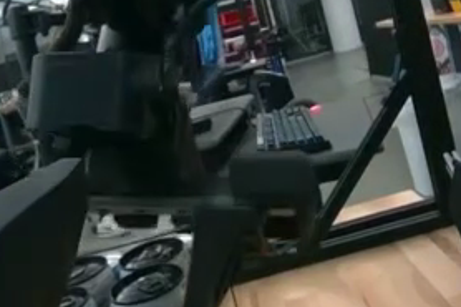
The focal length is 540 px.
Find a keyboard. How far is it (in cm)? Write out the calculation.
Position in the image: (289, 133)
Endpoints: (257, 130), (317, 130)
Apparent size = 317 - 257 = 60 px
Physical size ≈ 14.5 cm
Depth = focal length * physical size / apparent size = 540 * 14.5 / 60 = 130.5 cm
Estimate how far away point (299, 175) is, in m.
0.243
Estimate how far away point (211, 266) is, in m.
0.235
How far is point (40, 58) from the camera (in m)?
0.223
